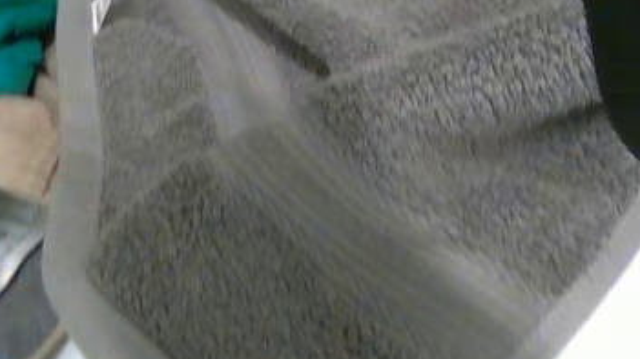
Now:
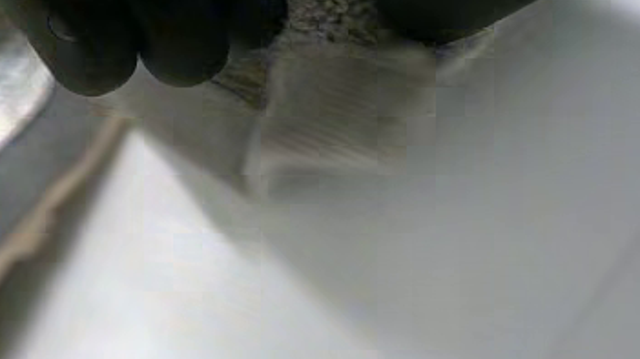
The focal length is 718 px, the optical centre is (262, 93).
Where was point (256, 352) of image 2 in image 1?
out of view
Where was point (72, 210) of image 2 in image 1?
out of view
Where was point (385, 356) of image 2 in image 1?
out of view
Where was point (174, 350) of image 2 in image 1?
out of view
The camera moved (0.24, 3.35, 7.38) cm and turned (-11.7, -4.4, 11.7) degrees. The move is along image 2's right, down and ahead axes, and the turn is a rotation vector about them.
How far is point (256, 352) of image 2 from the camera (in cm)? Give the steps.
In image 1: out of view, so can't triangulate
Estimated depth ≈ 14.6 cm
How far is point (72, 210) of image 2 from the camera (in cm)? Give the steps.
In image 1: out of view, so can't triangulate
Estimated depth ≈ 20.0 cm
